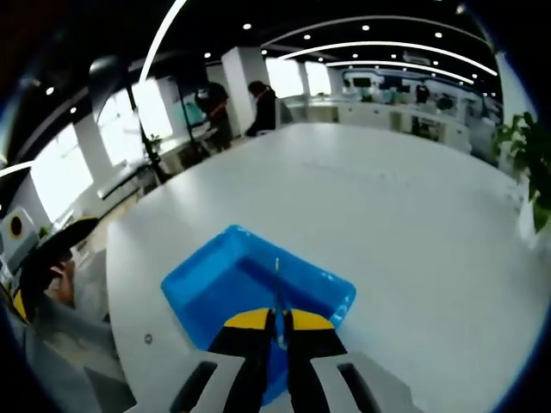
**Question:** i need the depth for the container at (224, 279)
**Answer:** around 22.5 cm

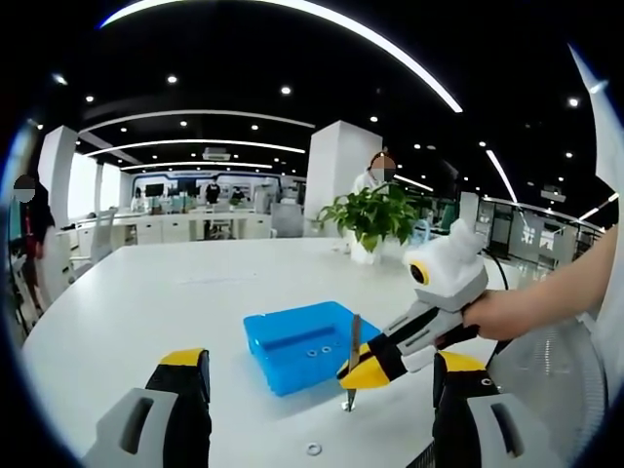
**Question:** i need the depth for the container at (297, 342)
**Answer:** around 31.1 cm

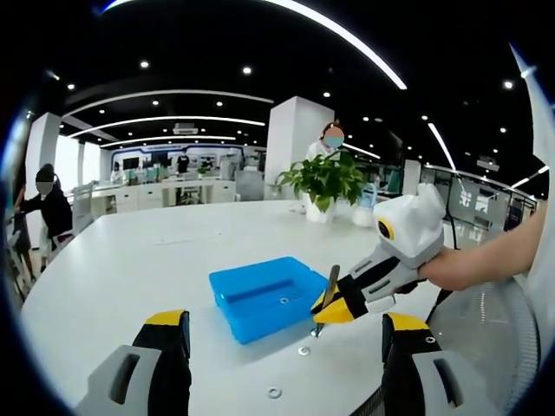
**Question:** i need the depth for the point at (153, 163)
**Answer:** around 374.5 cm

